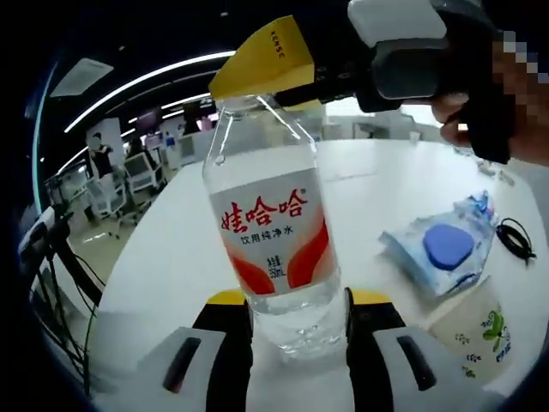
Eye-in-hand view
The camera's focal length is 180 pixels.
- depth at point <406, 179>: 41.2 cm
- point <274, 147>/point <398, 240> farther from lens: Point <398, 240>
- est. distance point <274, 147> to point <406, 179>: 46.9 cm
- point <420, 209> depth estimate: 28.2 cm
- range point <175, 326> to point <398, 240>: 25.4 cm
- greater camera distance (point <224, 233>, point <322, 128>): Point <322, 128>
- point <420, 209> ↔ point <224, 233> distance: 34.3 cm
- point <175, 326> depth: 12.5 cm
